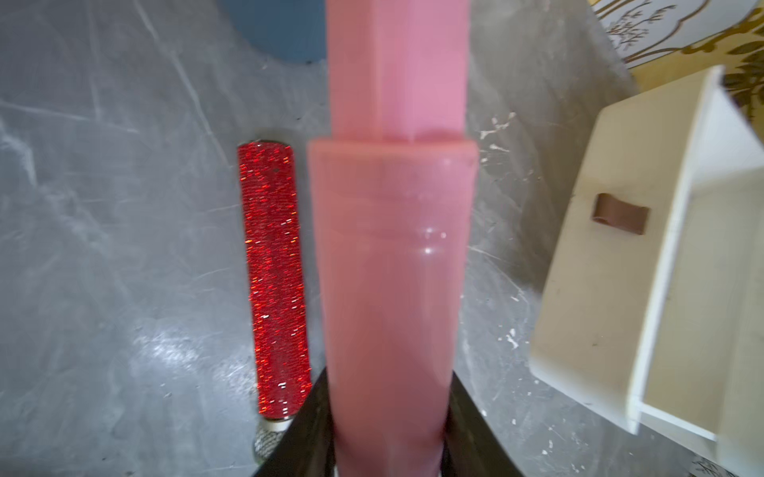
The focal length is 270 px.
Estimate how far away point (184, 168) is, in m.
0.196
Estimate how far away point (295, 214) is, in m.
0.197
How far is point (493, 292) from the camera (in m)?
0.318
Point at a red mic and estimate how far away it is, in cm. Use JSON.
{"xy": [274, 280], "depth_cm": 19.0}
